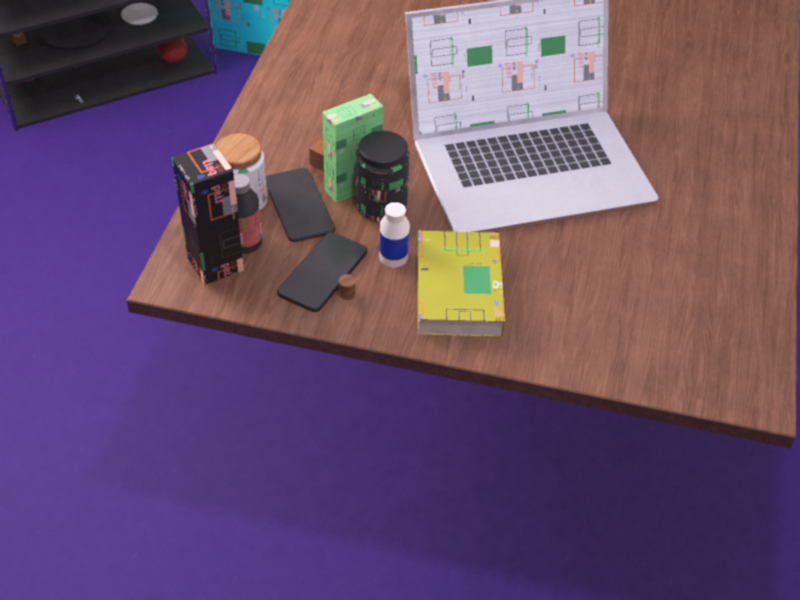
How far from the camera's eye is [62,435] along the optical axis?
238.3cm

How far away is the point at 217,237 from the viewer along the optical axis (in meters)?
1.691

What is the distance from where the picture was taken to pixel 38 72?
2961mm

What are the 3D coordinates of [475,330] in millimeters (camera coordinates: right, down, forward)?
(111, 45, 1686)

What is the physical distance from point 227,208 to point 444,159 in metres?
0.441

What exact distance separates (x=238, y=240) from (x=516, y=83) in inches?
23.02

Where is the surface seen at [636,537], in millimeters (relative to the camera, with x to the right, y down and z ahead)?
(465, 467, 2258)

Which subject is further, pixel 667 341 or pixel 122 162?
pixel 122 162

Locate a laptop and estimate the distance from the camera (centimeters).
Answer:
[518,113], 199.9 centimeters

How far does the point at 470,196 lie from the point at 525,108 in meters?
0.227

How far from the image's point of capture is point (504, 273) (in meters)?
1.781

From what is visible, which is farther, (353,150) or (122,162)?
(122,162)

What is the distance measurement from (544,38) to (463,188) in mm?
303

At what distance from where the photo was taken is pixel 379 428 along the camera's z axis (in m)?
2.418

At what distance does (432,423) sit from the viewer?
243.0cm

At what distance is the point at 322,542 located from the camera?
223.1 centimetres

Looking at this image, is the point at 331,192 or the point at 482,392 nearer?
the point at 331,192

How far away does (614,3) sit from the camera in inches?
90.33
